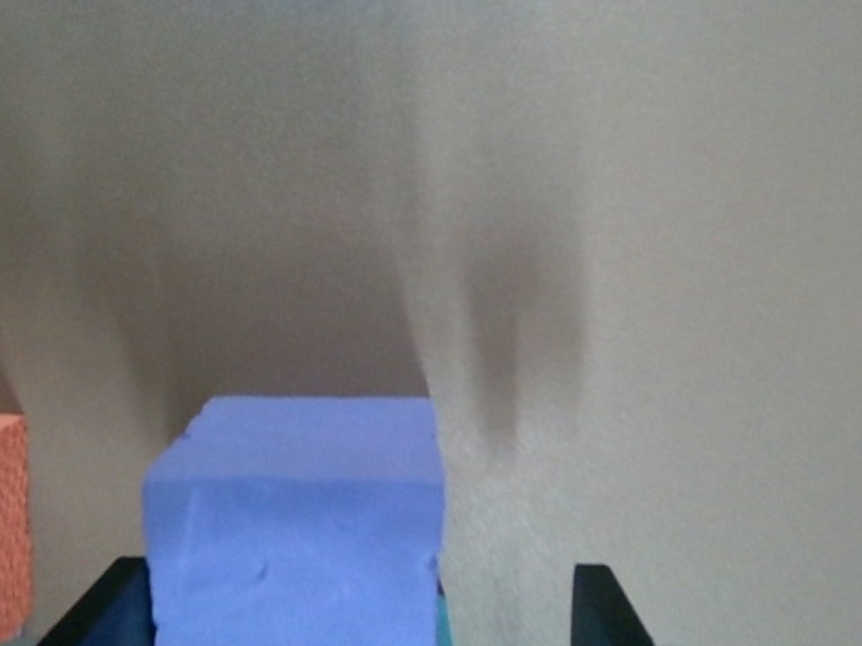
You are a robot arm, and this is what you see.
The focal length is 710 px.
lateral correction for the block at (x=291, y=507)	Left
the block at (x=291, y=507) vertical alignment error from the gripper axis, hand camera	Up by 3.3 cm
